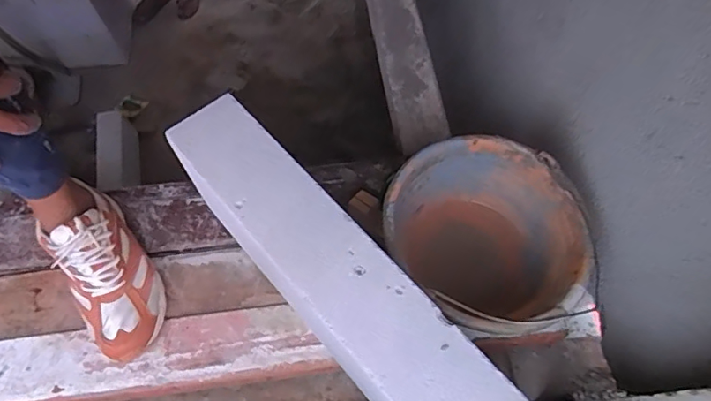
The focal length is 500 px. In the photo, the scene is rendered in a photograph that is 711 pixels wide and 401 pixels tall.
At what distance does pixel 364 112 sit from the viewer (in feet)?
6.81

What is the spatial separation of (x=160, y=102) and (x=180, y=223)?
1706 mm

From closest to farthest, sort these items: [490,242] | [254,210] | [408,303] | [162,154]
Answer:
[408,303] < [254,210] < [490,242] < [162,154]

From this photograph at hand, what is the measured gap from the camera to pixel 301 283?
0.53 meters

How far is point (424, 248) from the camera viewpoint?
2.644ft

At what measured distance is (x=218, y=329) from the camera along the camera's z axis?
70.2cm

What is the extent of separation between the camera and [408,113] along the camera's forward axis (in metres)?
0.92

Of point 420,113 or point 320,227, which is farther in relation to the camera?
point 420,113

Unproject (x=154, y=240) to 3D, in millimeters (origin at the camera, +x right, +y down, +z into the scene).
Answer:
(-313, 63, 775)

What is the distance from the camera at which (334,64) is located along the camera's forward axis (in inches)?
88.08

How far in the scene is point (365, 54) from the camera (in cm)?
232.4

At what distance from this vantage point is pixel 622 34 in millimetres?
561

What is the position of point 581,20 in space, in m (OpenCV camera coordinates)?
(0.293, -0.233, 0.644)

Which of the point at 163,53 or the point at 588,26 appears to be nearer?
the point at 588,26

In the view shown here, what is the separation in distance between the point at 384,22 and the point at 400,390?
77.8cm

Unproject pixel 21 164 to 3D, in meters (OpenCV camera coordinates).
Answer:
(-0.369, -0.040, 0.549)

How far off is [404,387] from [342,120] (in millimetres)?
1702

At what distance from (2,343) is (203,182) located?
40.3cm

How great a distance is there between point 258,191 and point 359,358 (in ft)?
0.73

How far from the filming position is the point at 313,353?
26.97 inches

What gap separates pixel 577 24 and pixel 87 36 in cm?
219.6

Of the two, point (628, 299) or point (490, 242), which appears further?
point (490, 242)

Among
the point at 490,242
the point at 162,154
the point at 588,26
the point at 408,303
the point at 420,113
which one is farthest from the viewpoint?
the point at 162,154
